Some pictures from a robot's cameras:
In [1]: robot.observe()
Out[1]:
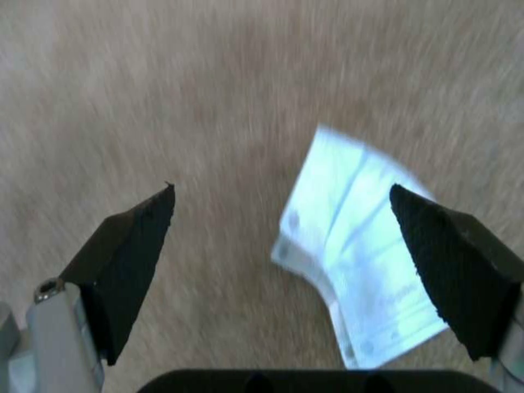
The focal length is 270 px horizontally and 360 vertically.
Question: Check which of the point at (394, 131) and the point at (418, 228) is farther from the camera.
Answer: The point at (394, 131).

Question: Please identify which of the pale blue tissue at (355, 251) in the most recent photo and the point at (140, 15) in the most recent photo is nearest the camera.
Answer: The pale blue tissue at (355, 251) in the most recent photo.

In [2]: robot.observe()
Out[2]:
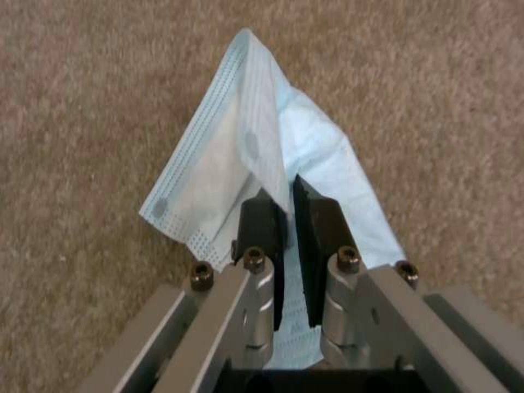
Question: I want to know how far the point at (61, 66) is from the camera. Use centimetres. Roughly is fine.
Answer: About 17 cm.

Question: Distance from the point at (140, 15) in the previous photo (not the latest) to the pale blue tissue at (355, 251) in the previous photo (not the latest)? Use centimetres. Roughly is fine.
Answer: About 32 cm.

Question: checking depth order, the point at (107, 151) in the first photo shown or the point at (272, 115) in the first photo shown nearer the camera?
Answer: The point at (272, 115) in the first photo shown.

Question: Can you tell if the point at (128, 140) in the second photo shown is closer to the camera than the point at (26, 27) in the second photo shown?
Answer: Yes.

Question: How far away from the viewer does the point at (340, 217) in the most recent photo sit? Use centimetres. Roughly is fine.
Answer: About 10 cm.

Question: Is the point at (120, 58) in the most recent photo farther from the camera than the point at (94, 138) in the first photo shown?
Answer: No.

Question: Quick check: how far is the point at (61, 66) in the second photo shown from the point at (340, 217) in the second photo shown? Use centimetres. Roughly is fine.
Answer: About 19 cm.

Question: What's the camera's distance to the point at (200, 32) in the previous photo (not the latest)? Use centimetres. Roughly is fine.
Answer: About 28 cm.

